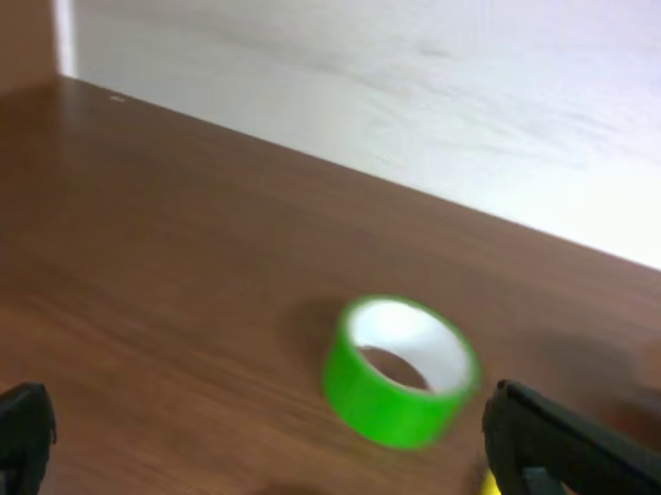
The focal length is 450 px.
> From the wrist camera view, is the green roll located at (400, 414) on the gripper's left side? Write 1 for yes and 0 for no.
0
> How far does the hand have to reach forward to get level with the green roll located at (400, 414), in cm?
12.2
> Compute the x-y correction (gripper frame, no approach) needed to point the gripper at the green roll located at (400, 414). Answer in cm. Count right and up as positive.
(7.3, -13.2)
